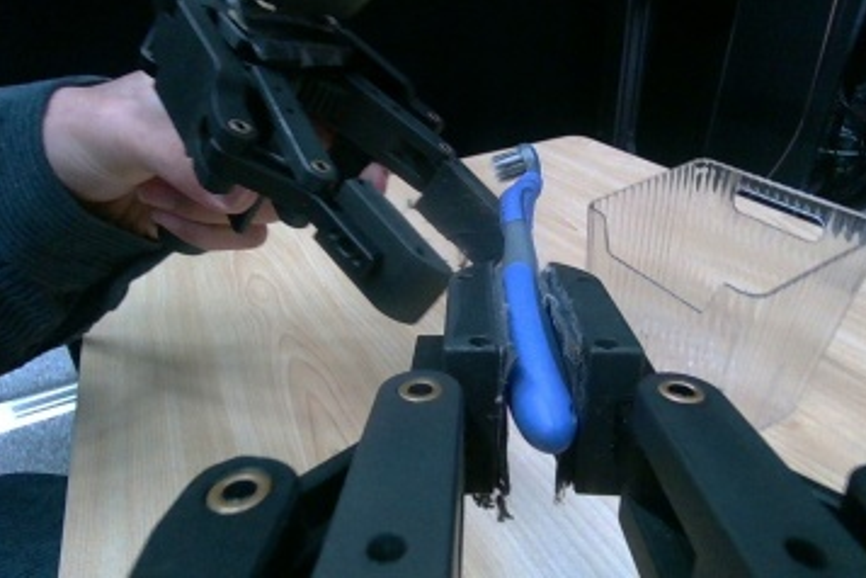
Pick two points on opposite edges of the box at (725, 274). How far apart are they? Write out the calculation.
Real size ≈ 13.4 cm
Edges: (591, 202), (833, 332)
Size in pixels = sqrt((833 - 591)^2 + (332 - 202)^2) = 275 px
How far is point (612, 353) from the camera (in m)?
0.07
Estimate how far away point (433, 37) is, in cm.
90.9
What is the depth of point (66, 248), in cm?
21.7
